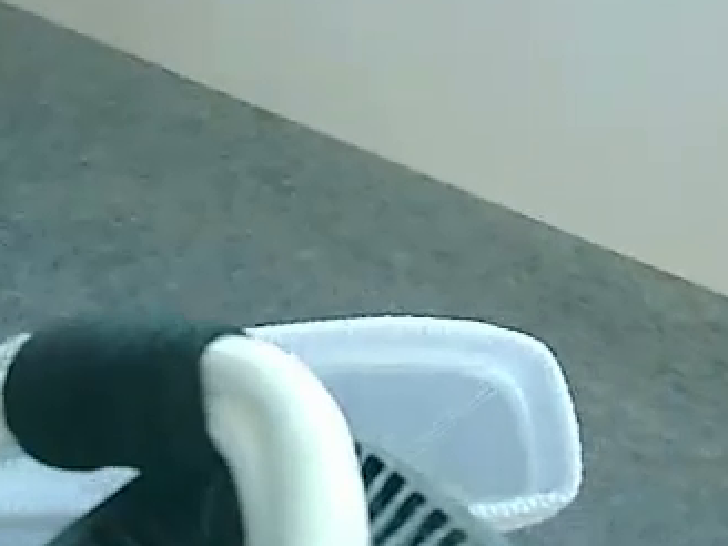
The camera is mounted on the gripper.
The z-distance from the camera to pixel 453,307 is 49.8 centimetres.
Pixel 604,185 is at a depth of 56.1 centimetres.
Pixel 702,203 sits 54.4 centimetres from the camera.
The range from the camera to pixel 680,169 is 54.0 centimetres.
